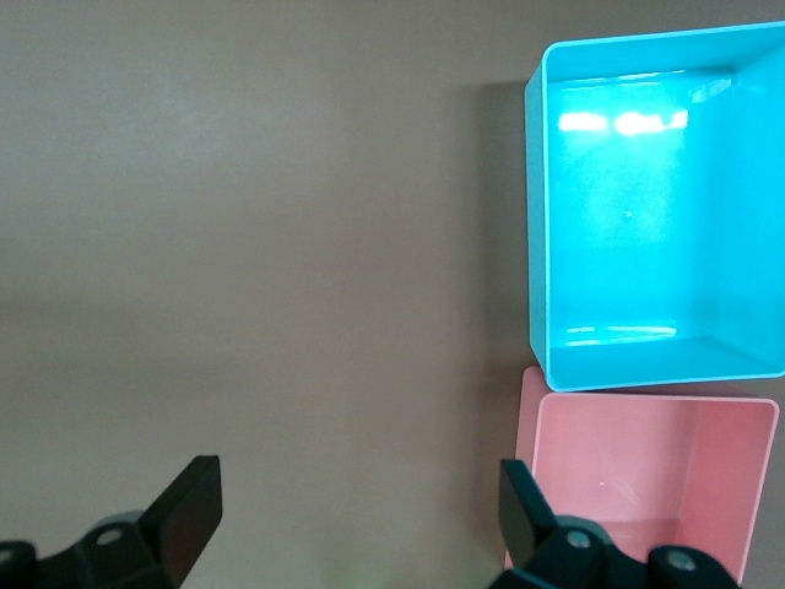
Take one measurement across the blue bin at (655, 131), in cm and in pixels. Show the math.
Physical size: about 30.2 cm
Edges: (654, 35), (662, 383)
Size in pixels = sqrt((662 - 654)^2 + (383 - 35)^2) = 348 px
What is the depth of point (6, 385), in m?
0.53
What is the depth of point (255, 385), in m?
0.52
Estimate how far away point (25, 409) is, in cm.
53.7
